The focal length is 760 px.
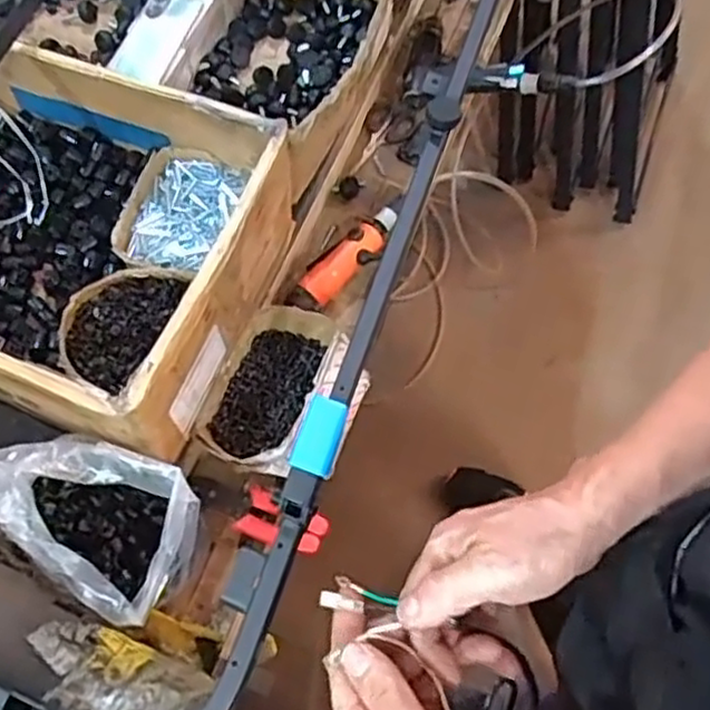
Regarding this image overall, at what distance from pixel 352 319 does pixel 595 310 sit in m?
0.973

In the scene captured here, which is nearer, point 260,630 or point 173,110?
point 260,630

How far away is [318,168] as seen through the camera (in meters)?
0.928

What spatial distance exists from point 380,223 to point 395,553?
720 millimetres

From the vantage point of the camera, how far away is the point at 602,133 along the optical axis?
164.7cm

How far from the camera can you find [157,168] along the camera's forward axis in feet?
2.831

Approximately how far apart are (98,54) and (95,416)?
0.628 m

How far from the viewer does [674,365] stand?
176.2 centimetres

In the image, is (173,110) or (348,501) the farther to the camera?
(348,501)

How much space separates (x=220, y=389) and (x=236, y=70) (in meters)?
0.473

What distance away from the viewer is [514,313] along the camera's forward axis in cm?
168.8

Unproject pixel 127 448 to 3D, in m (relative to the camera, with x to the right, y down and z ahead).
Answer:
(-0.214, 0.088, 0.709)

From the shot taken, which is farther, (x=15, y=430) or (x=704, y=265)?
(x=704, y=265)

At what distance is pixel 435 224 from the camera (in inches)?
67.12

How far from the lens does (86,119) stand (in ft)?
2.971

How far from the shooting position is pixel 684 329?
1773 millimetres

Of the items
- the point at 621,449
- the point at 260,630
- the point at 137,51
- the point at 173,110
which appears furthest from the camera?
the point at 137,51

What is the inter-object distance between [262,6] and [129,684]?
0.897 m

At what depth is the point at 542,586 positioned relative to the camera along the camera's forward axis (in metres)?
0.468

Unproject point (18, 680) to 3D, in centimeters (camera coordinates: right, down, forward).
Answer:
(-23.9, 22.9, 54.1)

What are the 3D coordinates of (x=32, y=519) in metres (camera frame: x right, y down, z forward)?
(-0.266, 0.136, 0.620)

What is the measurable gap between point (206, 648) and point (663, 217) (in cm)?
141.4

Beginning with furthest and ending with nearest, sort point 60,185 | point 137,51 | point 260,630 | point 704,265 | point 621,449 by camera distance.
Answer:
1. point 704,265
2. point 137,51
3. point 60,185
4. point 260,630
5. point 621,449
